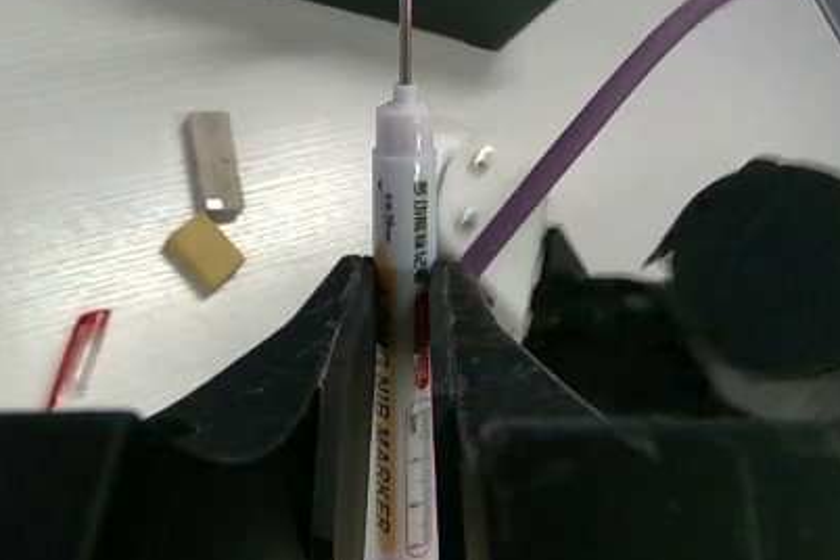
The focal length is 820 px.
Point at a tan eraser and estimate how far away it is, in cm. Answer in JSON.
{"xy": [201, 247], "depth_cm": 38.4}
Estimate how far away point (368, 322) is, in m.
0.115
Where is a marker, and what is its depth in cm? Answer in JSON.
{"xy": [404, 136], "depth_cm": 13.6}
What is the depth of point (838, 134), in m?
0.702
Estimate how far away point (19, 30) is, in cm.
39.5
